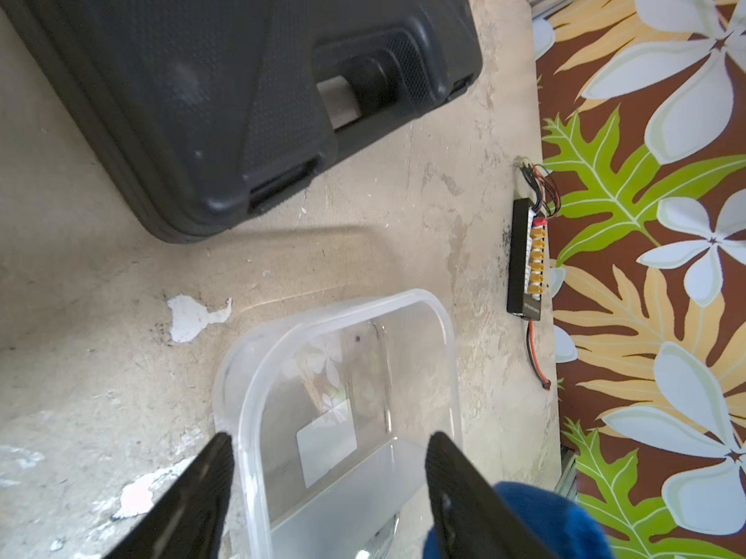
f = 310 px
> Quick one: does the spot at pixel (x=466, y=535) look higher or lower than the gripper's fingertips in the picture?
Lower.
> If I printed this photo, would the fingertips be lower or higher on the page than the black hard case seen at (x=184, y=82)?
Lower.
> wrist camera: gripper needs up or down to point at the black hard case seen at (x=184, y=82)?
up
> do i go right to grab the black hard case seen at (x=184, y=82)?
No.
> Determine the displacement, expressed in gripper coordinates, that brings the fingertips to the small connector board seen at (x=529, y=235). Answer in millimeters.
right 250, down 52 and forward 319
